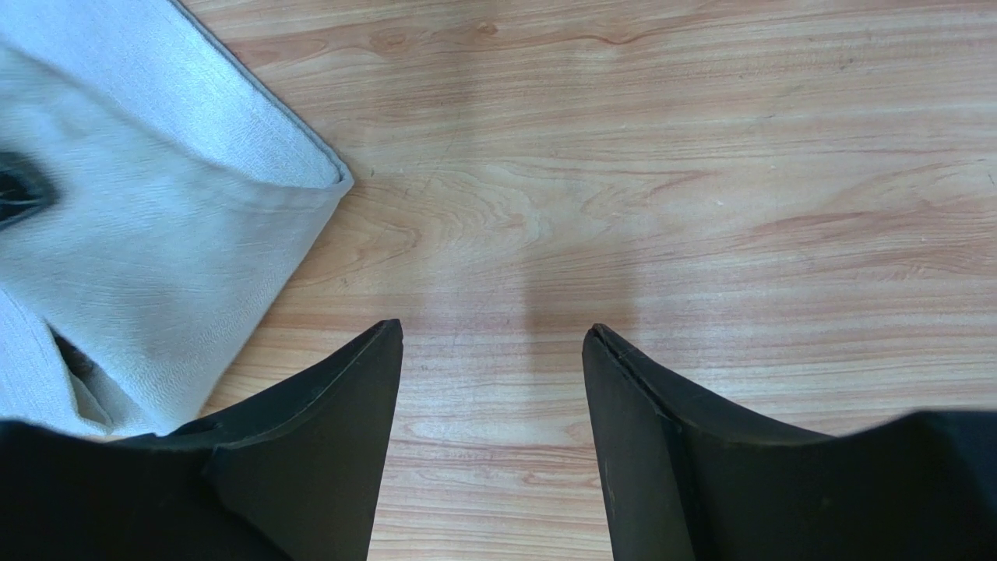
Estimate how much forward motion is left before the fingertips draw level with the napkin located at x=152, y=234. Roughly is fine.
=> approximately 11 cm
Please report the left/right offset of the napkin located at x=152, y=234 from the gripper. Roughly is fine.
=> left 18 cm
